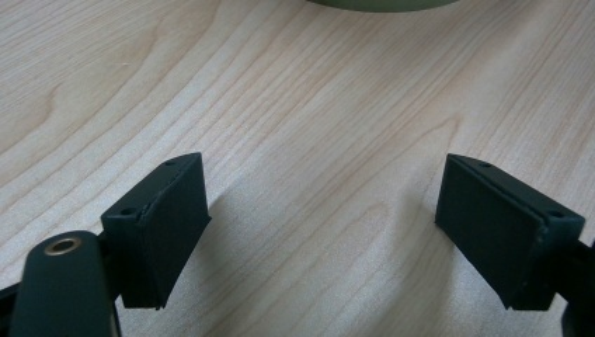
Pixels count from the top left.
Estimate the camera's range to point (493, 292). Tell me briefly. Roughly 0.091 m from the viewpoint.
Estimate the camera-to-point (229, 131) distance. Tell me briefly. About 0.116 m from the camera.
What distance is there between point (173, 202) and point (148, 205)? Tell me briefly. Around 0.009 m.
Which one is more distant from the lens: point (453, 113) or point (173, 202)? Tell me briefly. Point (453, 113), by depth.
